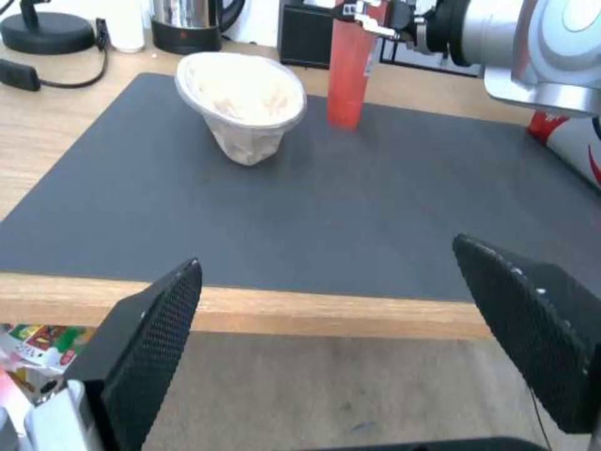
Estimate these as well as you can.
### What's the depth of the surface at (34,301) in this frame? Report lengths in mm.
About 217 mm from the camera.

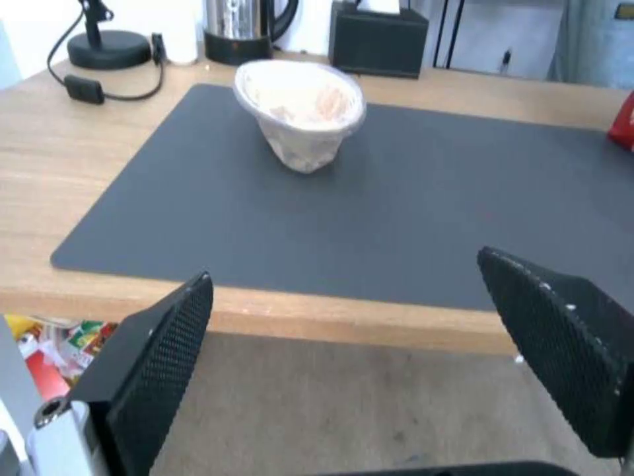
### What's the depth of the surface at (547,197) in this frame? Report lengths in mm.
About 404 mm from the camera.

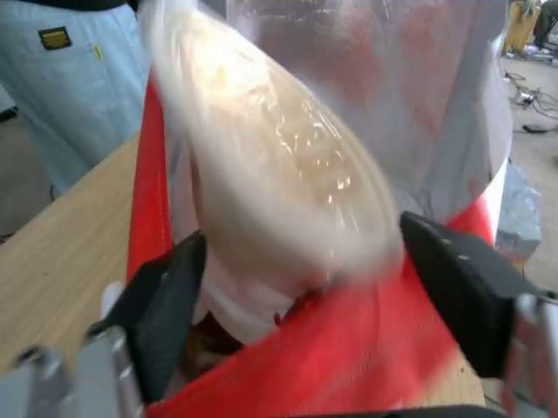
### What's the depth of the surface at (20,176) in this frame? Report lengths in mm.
About 1574 mm from the camera.

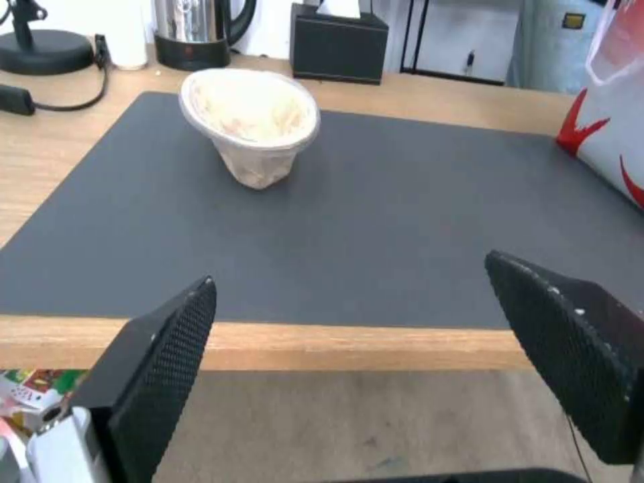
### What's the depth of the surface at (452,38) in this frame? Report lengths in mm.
About 2570 mm from the camera.

